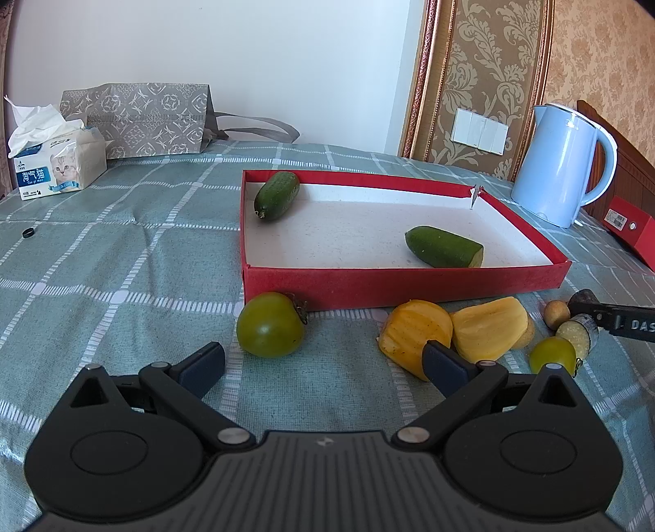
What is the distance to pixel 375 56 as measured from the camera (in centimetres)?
62.0

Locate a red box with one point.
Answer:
(632, 228)

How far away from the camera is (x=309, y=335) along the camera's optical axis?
178 millimetres

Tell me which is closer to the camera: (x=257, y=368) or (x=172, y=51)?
(x=257, y=368)

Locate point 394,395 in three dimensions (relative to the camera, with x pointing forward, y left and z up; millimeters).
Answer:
(149, -37, -65)

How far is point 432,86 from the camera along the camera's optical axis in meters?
0.589

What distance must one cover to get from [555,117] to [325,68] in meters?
0.536

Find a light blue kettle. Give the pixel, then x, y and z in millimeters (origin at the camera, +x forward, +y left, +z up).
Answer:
[561, 163], at (423, -450, 207)

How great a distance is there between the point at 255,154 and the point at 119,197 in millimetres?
240

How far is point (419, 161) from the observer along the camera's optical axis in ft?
2.076

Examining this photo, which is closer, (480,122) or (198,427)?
(198,427)

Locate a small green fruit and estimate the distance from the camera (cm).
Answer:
(552, 355), 15.1 cm

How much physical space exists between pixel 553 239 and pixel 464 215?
192 millimetres

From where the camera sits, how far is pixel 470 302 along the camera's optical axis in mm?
225

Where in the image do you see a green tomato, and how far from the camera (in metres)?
[269, 324], 0.146 metres

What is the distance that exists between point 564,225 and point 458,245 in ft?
1.454

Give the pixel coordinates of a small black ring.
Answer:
(29, 233)

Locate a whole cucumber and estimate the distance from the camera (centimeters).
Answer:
(276, 195), 27.3 centimeters

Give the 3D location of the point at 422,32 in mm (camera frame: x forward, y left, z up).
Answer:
(508, -223, 542)

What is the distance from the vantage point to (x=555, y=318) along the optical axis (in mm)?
203

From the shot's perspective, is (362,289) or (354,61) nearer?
(362,289)

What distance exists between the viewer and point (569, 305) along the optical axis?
21.9 cm

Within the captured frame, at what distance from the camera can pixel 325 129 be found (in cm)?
72.4
